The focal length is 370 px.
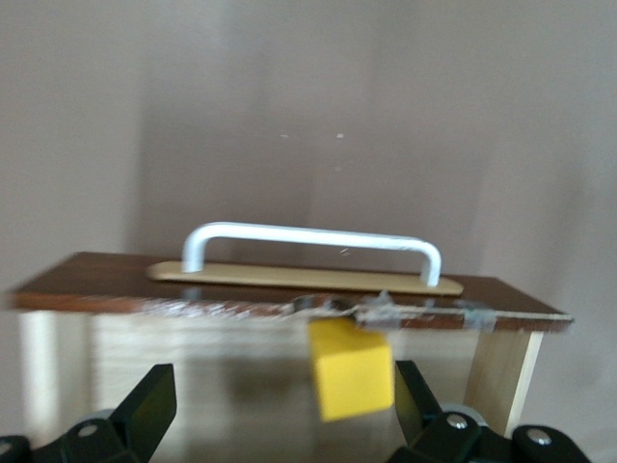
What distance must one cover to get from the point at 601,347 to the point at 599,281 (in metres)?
0.102

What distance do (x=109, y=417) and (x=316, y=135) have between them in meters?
0.298

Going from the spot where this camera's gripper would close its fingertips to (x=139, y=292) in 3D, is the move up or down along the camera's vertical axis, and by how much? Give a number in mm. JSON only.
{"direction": "up", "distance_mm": 28}

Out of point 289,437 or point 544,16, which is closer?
point 289,437

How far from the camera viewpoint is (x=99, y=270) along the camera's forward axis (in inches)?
8.71

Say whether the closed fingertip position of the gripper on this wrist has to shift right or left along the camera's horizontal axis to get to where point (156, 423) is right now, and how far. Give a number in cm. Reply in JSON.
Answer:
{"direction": "left", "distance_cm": 4.4}

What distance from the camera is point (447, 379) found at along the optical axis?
12.31 inches

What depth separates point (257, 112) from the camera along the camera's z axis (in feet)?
1.139

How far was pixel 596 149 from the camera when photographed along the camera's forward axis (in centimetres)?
41.4

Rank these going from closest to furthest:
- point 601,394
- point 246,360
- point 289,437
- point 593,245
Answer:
point 246,360
point 289,437
point 593,245
point 601,394

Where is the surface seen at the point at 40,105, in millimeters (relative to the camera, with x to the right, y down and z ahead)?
(-233, -110, 317)

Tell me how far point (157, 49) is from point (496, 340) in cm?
36.8

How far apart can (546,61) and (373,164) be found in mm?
206

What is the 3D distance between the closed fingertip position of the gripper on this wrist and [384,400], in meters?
0.077

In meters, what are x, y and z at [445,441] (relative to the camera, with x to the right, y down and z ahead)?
(0.035, 0.054, 0.096)

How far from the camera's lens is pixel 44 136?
0.324 m

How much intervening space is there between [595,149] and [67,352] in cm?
53.1

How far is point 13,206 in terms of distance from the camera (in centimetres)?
33.5

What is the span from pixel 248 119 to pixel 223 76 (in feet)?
0.138

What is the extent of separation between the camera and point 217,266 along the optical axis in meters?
0.238

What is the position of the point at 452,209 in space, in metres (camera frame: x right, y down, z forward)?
(0.155, -0.025, 0.407)

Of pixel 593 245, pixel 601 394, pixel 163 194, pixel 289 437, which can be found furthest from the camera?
pixel 601 394

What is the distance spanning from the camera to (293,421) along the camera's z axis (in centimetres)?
29.6

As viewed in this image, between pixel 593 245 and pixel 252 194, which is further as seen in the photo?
pixel 593 245

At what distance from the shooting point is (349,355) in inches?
7.91

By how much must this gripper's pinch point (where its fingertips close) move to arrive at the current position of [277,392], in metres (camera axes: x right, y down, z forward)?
(-0.015, 0.063, 0.124)

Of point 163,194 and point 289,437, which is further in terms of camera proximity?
point 163,194
